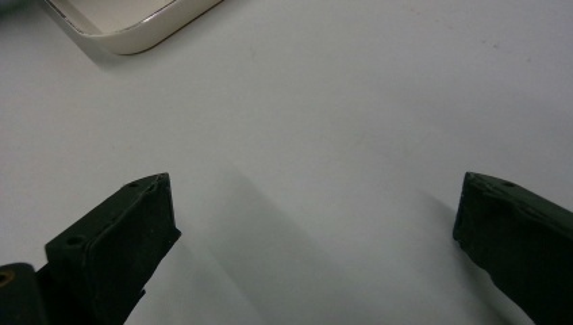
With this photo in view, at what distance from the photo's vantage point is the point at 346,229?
10.1 centimetres

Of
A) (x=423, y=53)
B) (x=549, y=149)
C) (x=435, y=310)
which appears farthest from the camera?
(x=423, y=53)

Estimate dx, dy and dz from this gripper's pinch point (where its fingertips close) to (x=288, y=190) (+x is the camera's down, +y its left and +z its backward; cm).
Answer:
(0.4, 0.8, 0.0)

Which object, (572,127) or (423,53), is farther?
(423,53)

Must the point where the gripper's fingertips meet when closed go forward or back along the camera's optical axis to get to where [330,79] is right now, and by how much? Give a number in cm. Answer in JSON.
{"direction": "forward", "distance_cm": 2.7}

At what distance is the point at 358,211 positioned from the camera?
0.104 metres

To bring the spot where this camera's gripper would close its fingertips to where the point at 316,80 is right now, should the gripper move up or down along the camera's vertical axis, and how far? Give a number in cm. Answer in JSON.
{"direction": "up", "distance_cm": 4.5}

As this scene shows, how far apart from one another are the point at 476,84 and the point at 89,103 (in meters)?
0.190

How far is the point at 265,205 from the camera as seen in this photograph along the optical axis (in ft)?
0.364

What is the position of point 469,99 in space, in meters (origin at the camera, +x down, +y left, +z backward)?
(-0.026, -0.077, -0.122)

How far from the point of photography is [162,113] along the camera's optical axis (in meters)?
0.145

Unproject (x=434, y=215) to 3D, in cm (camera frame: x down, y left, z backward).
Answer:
(1.8, -5.0, -9.9)

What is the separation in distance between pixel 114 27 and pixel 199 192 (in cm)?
14.4

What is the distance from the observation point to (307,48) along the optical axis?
0.153 metres

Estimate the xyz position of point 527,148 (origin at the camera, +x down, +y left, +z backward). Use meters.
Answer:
(-0.005, -0.088, -0.107)

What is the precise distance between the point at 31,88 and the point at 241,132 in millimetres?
139

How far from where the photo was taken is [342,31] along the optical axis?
15.6 cm

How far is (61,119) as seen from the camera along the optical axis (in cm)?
15.4

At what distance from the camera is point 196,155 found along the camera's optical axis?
12.8cm

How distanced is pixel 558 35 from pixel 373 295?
0.469ft

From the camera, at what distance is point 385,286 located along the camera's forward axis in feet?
0.297

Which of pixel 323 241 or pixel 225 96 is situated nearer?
pixel 323 241

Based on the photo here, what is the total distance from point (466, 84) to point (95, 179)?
6.61 inches

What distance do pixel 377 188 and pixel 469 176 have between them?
3.4cm

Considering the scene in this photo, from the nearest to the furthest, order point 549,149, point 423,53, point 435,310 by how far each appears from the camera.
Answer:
point 435,310 < point 549,149 < point 423,53

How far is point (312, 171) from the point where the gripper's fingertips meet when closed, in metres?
0.005
